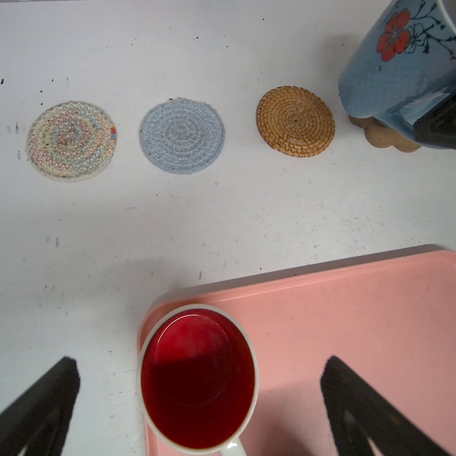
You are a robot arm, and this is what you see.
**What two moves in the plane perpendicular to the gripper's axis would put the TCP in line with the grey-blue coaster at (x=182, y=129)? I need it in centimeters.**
left by 1.9 centimeters and up by 4.1 centimeters

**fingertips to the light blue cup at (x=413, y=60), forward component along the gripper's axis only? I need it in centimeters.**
14.7 centimeters

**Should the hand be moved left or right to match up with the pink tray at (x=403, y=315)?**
right

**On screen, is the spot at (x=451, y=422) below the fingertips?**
yes

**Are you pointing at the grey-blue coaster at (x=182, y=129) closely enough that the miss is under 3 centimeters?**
no

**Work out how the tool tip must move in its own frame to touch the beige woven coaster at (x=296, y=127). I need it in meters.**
right by 0.133 meters, up by 0.040 meters and forward by 0.298 meters

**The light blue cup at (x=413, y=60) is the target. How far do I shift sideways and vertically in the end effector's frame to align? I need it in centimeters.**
right by 15.2 centimeters and up by 10.2 centimeters

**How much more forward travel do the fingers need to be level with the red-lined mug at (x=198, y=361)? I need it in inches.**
3.9 inches

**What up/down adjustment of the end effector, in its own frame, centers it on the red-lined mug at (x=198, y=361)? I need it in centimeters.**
down by 13.2 centimeters

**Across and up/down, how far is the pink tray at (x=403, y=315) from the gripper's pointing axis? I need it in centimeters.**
right by 22.4 centimeters and down by 12.2 centimeters

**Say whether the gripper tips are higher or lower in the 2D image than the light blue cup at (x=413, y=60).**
lower

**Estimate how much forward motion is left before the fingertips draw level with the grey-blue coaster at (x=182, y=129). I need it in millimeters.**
280 millimeters

